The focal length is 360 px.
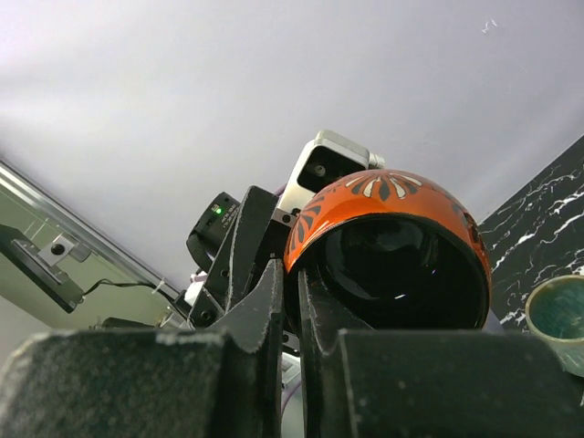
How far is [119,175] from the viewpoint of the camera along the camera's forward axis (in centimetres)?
70.9

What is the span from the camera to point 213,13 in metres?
0.624

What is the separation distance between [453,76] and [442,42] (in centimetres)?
6.8

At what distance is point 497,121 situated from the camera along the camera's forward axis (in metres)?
0.732

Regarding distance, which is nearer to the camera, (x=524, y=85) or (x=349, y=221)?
(x=349, y=221)

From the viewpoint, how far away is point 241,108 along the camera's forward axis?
0.684 meters

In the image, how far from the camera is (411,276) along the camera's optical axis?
0.165m

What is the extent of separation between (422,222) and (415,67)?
0.670 metres

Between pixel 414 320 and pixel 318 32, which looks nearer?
pixel 414 320

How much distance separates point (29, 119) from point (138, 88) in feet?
0.696

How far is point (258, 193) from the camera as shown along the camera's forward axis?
0.785 ft

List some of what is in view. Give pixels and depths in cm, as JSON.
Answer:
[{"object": "teal-green mug", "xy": [555, 318], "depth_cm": 45.3}]

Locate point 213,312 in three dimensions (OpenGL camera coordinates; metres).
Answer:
(-0.054, -0.059, -0.235)

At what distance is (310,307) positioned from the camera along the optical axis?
94 mm

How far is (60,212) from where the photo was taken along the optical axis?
699 millimetres

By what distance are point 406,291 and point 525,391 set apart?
0.139 metres

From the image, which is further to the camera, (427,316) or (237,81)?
(237,81)

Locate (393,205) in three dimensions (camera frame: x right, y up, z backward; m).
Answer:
(0.032, 0.006, -0.117)
